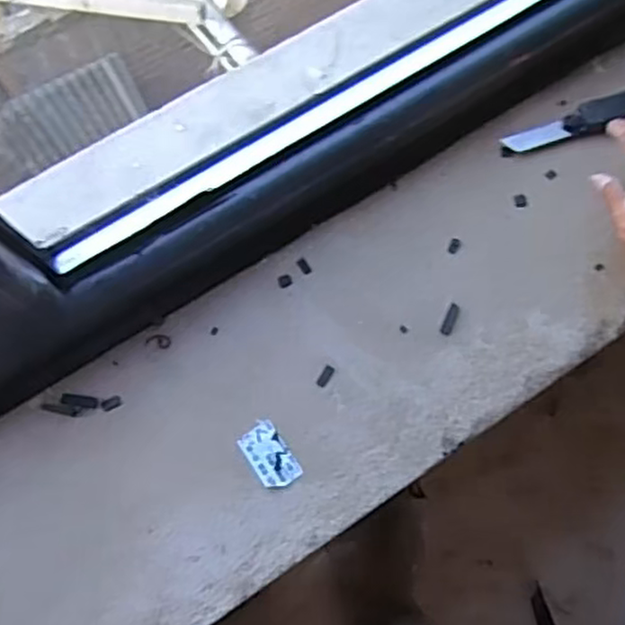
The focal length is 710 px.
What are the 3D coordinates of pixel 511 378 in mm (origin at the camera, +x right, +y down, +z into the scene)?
(159, 52, 567)

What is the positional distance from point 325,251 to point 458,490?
861 millimetres

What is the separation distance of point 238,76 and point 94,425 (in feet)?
1.059

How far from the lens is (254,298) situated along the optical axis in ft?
1.949

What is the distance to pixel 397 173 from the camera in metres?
0.604

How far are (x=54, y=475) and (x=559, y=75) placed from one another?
54.1 cm

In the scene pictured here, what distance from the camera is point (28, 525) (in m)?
0.559

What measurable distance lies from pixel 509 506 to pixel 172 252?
102.7cm

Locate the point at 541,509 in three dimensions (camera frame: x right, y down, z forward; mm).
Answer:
(438, 374, 1365)

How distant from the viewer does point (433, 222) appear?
0.600 meters

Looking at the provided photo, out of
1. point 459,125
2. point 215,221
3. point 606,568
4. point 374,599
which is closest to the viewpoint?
point 215,221

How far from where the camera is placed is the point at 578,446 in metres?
1.386

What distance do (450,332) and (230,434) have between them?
0.632 feet

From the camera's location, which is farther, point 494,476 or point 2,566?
point 494,476

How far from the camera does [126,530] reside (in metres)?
0.553

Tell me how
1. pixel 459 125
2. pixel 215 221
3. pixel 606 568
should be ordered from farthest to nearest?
pixel 606 568 → pixel 459 125 → pixel 215 221

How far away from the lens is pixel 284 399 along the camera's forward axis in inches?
22.50

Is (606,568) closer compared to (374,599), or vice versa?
(374,599)

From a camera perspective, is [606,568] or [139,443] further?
[606,568]

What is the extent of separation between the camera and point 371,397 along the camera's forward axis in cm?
57.0

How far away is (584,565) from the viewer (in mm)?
1364

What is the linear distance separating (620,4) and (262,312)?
0.412m

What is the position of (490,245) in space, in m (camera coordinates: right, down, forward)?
(0.151, -0.057, 0.597)
